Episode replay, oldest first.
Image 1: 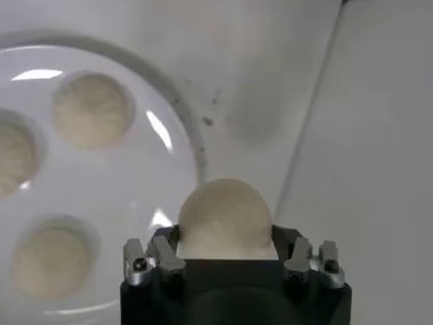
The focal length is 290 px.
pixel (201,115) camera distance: 398 mm
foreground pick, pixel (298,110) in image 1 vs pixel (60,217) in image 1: Pixel (60,217) in image 1
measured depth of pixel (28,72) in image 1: 307 mm
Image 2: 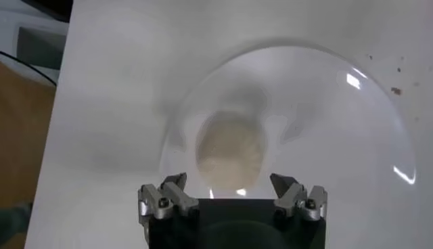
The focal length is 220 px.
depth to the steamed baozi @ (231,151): 279 mm
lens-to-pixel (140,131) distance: 281 mm
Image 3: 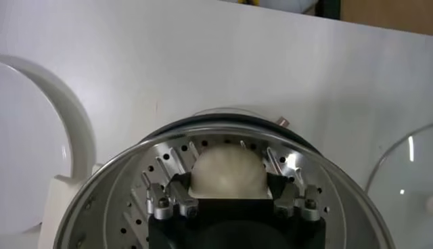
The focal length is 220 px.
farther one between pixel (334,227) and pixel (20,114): Pixel (20,114)
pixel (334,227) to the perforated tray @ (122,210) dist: 244 mm
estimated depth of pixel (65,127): 376 mm
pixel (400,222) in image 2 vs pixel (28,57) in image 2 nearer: Pixel (400,222) in image 2
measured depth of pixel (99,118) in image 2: 278 mm
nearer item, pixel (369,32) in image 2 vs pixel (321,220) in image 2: Pixel (321,220) in image 2
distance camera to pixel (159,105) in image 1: 353 mm
